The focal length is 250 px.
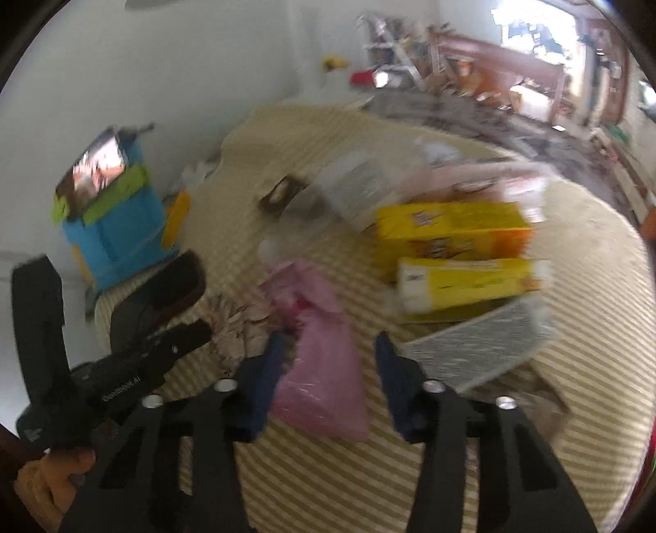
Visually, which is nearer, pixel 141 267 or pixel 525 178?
pixel 525 178

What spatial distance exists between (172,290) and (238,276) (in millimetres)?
92

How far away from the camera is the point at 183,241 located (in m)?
0.308

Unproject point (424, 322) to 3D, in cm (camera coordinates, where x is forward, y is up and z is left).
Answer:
(18.8, -3.6, -7.7)

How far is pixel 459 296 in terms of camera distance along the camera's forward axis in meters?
0.145

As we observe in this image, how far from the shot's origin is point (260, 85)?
512mm

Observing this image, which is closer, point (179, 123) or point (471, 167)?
point (471, 167)

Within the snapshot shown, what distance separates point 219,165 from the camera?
421 millimetres

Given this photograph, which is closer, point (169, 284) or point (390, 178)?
point (390, 178)

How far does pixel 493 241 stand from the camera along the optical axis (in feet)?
0.525

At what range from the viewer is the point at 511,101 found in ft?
1.460

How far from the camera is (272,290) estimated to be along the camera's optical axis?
0.638ft

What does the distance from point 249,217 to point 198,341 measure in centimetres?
16.2

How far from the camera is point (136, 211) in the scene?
10.04 inches

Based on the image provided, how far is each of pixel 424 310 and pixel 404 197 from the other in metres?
0.090

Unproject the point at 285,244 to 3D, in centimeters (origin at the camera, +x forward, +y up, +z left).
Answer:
(21.7, 2.7, 3.7)

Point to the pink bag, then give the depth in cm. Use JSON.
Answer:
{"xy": [323, 361], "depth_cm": 14.7}

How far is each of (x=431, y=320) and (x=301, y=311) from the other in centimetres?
10.1
